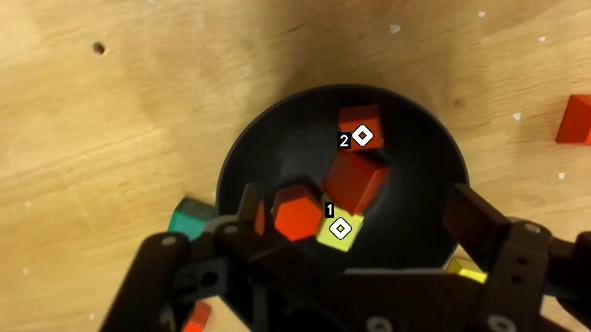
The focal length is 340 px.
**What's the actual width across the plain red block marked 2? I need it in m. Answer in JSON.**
{"estimate_m": 0.030}

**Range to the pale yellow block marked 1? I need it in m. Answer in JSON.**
{"estimate_m": 0.273}

